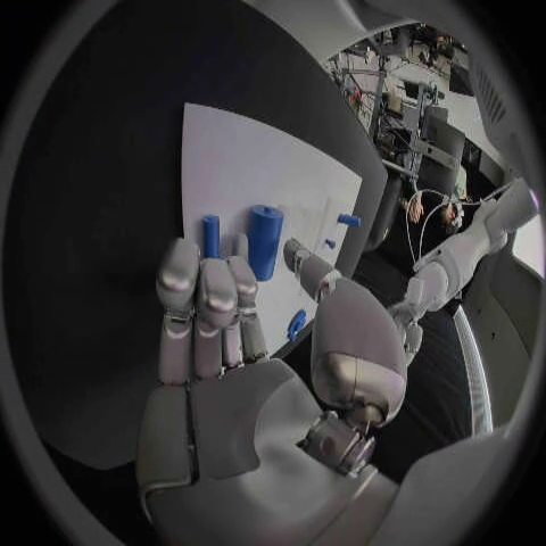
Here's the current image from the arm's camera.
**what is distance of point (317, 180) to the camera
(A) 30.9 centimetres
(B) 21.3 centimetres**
(B)

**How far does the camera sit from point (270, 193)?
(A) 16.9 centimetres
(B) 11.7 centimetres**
(A)

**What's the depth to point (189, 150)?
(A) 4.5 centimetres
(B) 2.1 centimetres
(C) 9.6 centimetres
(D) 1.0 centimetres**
(C)

